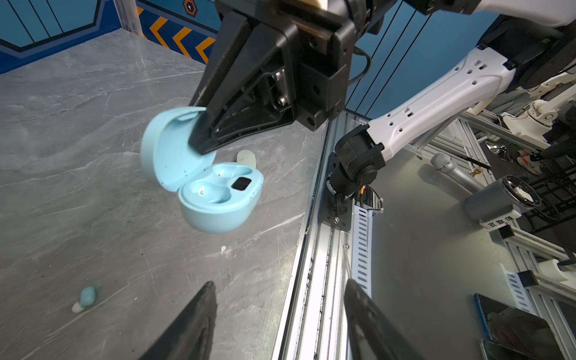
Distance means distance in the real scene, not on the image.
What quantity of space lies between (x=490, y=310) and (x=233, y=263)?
19.75 inches

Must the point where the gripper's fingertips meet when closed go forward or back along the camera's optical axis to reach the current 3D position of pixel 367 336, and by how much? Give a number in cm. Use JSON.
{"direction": "back", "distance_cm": 2.3}

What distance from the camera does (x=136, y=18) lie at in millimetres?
659

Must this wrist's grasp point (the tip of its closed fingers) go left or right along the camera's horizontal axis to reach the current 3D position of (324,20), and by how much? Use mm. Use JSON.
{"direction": "right", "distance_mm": 25}

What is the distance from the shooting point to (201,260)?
32.3 centimetres

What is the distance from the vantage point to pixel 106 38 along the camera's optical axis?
1.932 feet

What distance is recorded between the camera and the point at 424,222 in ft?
1.597

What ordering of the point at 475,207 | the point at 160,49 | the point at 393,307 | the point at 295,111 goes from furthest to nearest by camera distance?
the point at 160,49 > the point at 475,207 > the point at 393,307 > the point at 295,111

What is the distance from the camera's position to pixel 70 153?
368mm

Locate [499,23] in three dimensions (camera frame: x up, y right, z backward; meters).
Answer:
(0.202, 0.311, -0.286)

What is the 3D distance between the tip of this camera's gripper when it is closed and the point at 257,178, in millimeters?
63

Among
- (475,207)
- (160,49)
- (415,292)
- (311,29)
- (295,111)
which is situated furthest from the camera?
(160,49)

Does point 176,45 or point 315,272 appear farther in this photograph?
point 176,45

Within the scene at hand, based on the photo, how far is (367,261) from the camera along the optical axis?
1.295ft

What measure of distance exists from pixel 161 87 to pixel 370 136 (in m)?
0.521

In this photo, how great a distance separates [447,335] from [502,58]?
420mm

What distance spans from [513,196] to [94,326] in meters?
0.792

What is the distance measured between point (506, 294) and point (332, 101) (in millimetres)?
605

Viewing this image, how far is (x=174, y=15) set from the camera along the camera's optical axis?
24.77 inches

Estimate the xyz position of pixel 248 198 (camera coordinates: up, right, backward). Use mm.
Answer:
(-12, -18, -112)

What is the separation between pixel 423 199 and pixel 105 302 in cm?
67.0

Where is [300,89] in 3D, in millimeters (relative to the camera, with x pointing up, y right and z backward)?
(58, 14, -145)

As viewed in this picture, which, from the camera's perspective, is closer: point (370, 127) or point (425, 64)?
point (370, 127)

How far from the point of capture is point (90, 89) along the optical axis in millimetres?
464

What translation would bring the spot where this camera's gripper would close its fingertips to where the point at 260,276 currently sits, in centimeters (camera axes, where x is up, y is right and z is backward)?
(-10.3, -3.3, -23.9)

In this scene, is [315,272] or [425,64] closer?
[315,272]

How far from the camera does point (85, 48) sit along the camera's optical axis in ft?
1.774
